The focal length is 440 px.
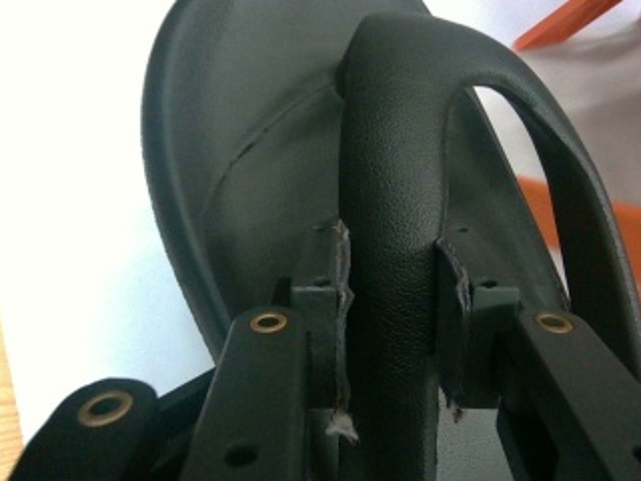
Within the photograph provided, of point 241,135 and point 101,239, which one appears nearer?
point 241,135

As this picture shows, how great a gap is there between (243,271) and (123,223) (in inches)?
4.98

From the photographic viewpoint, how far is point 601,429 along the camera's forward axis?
0.163ft

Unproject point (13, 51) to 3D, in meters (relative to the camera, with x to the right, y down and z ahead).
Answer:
(-0.162, -0.100, 0.235)

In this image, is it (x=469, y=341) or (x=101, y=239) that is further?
(x=101, y=239)

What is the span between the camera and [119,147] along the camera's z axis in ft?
0.743

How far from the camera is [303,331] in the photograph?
2.79 inches

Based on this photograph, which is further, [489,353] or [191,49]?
[191,49]

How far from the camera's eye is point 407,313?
0.088 meters

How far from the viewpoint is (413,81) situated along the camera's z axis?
9.8cm

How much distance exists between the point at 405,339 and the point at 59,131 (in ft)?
0.713

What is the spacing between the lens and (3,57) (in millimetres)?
234

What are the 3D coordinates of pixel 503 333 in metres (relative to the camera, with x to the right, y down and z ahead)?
(0.032, 0.016, 0.074)

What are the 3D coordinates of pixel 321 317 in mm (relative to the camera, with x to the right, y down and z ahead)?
(0, 14, 77)

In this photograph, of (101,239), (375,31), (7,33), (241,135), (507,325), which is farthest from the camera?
(7,33)

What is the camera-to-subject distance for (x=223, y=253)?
11.5 cm

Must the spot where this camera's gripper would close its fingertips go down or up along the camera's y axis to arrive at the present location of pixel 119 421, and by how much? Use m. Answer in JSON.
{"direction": "down", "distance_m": 0.017}

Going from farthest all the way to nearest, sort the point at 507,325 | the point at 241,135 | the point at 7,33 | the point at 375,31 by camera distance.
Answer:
the point at 7,33 > the point at 241,135 > the point at 375,31 > the point at 507,325

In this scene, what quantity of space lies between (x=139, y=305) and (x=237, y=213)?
0.110 metres

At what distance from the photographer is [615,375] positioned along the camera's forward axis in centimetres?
5.8

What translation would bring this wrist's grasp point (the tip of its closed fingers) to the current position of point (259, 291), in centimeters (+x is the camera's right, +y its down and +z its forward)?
(-3.2, 0.7, 0.2)

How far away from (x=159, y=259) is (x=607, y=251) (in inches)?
7.30

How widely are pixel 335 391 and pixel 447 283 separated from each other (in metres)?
0.029

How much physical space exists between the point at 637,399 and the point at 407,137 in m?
0.062

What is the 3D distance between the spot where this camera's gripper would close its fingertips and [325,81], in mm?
76

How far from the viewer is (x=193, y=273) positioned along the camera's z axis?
0.108 m

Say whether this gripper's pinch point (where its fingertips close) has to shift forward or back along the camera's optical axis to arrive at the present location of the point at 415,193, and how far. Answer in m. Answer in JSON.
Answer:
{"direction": "back", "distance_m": 0.022}
